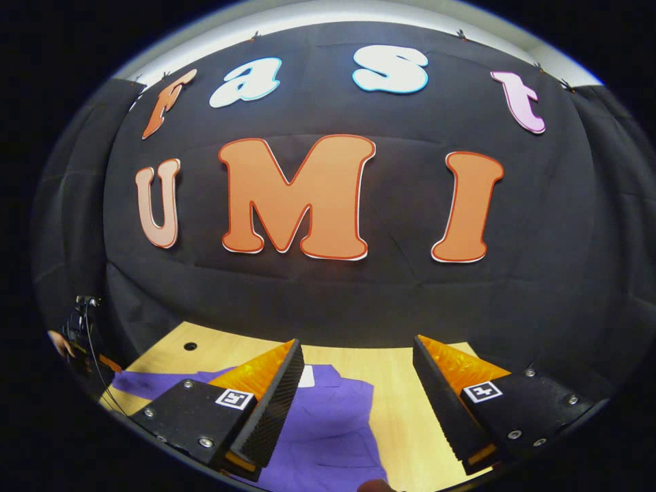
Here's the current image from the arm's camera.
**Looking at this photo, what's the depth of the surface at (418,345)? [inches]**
4.7 in.

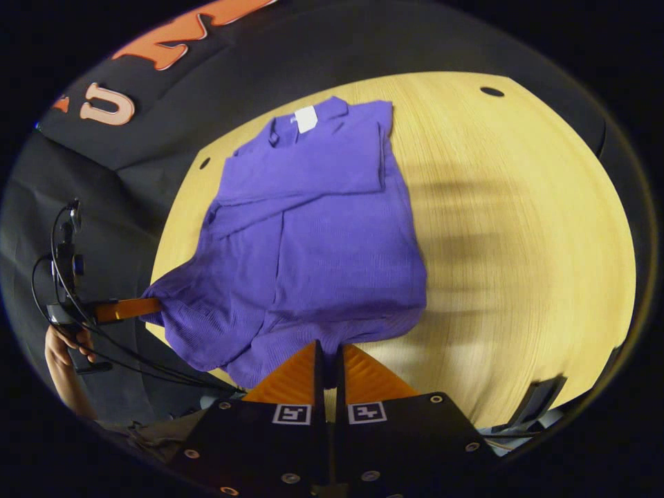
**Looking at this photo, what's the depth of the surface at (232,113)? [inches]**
20.0 in.

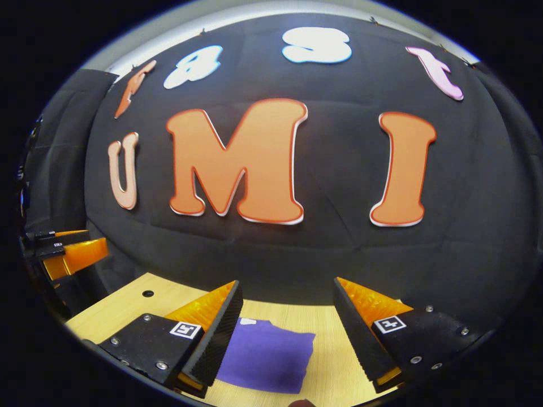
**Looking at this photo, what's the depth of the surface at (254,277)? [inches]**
19.2 in.

